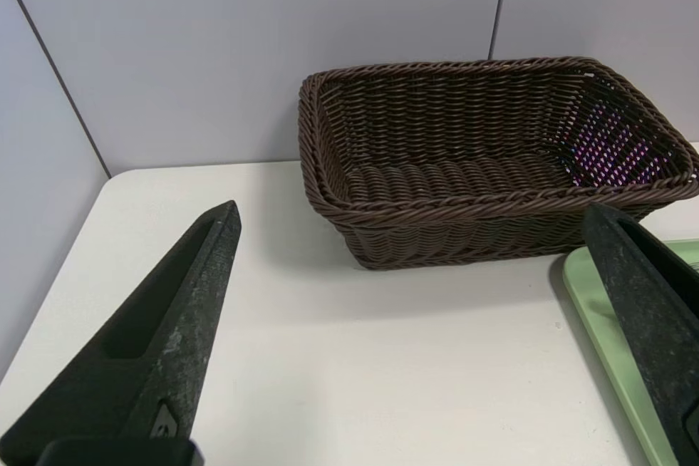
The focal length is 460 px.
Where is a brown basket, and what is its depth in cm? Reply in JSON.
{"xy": [488, 159], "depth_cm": 48.7}
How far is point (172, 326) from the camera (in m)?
0.077
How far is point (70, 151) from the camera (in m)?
0.435
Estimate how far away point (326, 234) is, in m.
0.428
